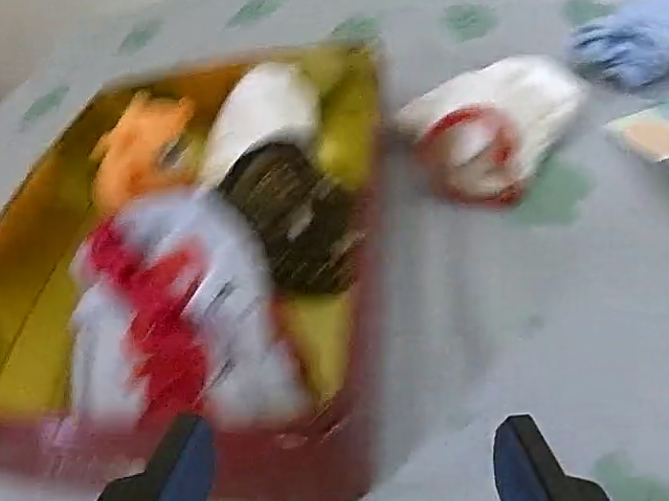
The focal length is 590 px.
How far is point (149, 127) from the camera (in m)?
0.272
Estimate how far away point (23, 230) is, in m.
0.255
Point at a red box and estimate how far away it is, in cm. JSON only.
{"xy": [265, 466], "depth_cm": 15.7}
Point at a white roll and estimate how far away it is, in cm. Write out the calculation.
Position in the image: (265, 110)
Edge pixels: (207, 137), (318, 92)
Apparent span = √((318 − 207)² + (137 − 92)²) = 120 px
Physical span ≈ 6.6 cm
Depth = focal length × physical span / apparent span = 590 × 6.6 / 120 = 32.5 cm
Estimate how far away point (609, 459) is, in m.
0.172
